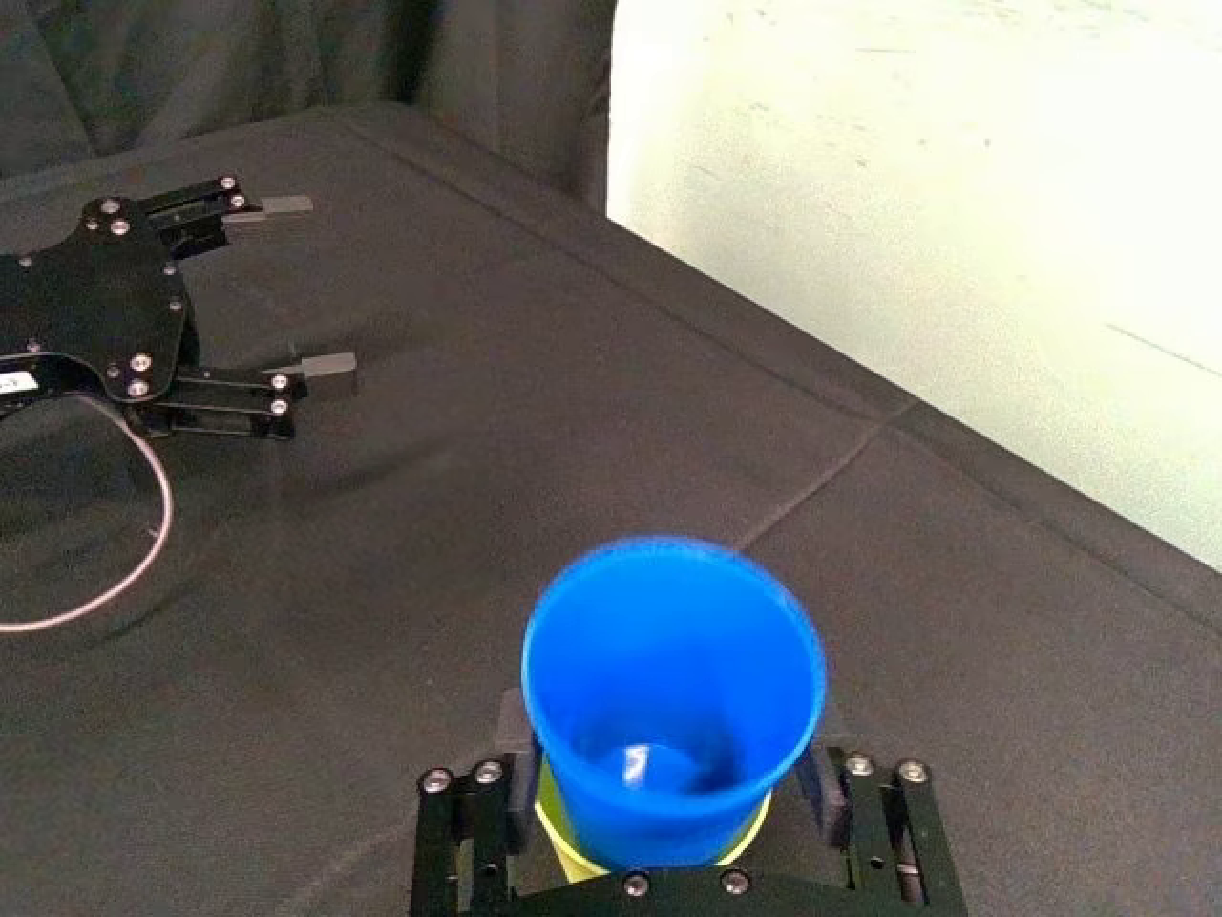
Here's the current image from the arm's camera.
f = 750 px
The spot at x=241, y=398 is 4.0 inches above the table.
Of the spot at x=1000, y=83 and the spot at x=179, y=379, the spot at x=179, y=379 is higher.
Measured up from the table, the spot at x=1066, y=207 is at 0.9 inches.
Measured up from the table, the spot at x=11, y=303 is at 5.0 inches.
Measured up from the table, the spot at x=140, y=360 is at 4.5 inches.
